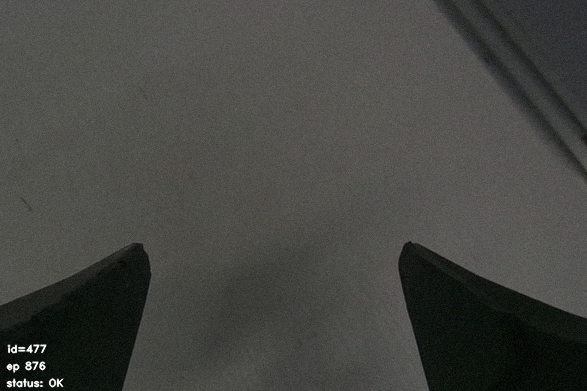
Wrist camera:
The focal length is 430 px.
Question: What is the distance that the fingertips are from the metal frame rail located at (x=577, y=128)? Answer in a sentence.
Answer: The gap from the gripper tips to the metal frame rail located at (x=577, y=128) is around 22.1 cm.

